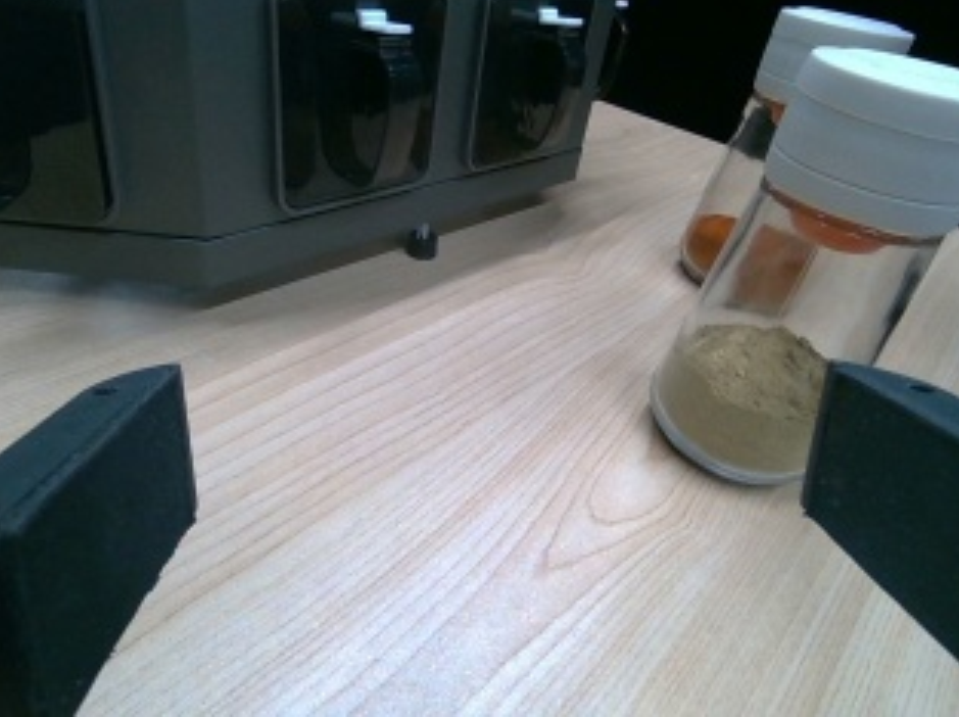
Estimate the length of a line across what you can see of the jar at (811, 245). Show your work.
True size ≈ 5.1 cm
Edges: (751, 206), (902, 305)
Apparent size = √((902 − 751)² + (305 − 206)²) = 181 px
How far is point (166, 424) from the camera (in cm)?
8.8
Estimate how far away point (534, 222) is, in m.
0.395
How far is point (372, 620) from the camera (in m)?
0.170
